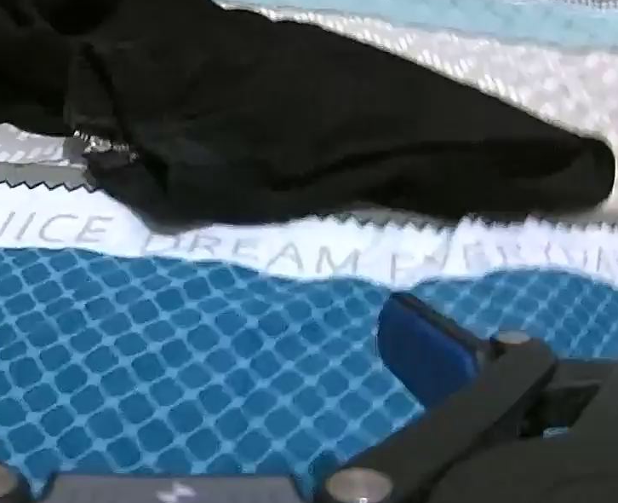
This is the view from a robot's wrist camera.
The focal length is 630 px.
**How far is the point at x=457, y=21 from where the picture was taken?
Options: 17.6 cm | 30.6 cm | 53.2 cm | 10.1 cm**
53.2 cm

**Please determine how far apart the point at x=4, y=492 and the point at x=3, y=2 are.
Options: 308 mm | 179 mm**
308 mm

